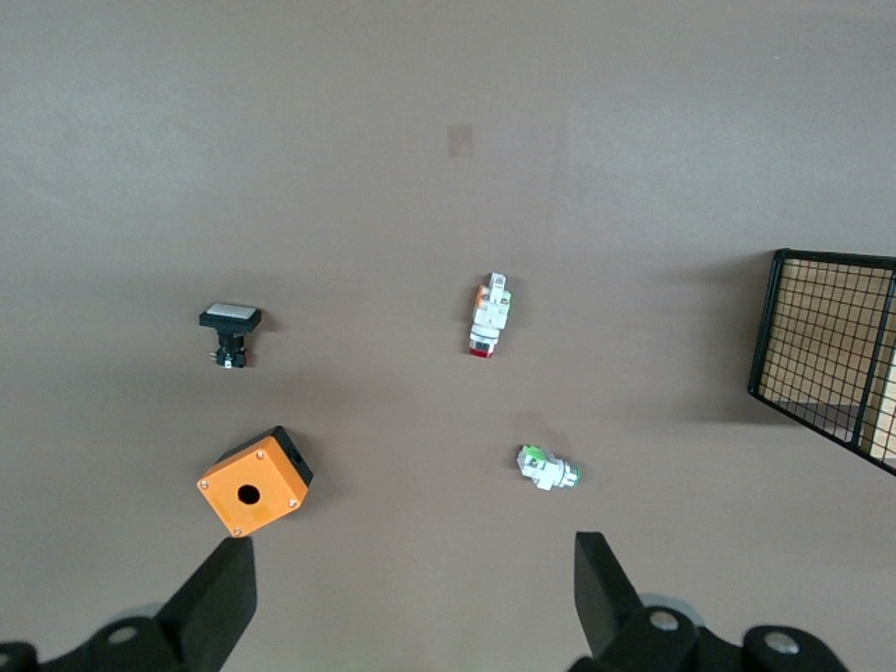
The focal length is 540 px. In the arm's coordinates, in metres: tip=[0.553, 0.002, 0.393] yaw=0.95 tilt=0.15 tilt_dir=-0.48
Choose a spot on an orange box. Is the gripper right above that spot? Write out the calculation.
Orange box: at (259, 482)
Where the gripper would land: (433, 311)
Gap right in the image ≈ -0.171 m
Gap up in the image ≈ -0.151 m
Image right, in the arm's axes = (cos(yaw), sin(yaw)) = (cos(0.95), sin(0.95)) = (0.582, 0.813)
Image up, in the arm's axes = (-sin(yaw), cos(yaw)) = (-0.813, 0.582)
Move = gap right · image right + gap up · image up = -0.171 · (0.582, 0.813) + (-0.151) · (-0.813, 0.582) = (0.023, -0.227) m
Goal = tip + move = (0.553, 0.002) + (0.023, -0.227) = (0.576, -0.225) m
Distance to move = √(0.023² + (-0.227)²) = 0.228 m
Lined up (within 0.02 m)? 0.228 ≥ 0.02, so no
